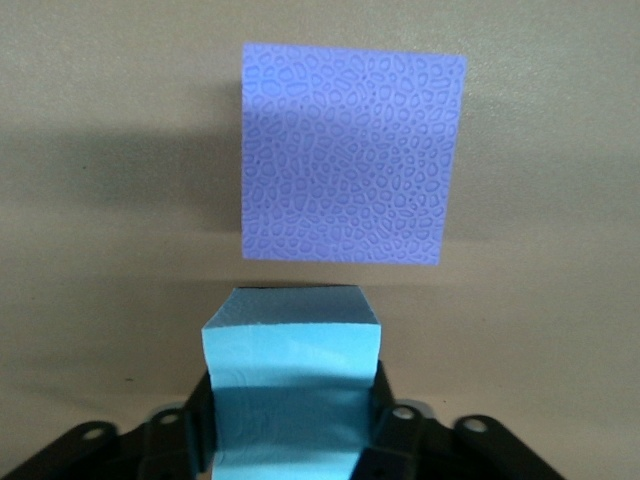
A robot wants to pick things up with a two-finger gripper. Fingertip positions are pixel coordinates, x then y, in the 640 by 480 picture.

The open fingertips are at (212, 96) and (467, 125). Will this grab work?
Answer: Yes

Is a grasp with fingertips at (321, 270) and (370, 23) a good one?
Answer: Yes

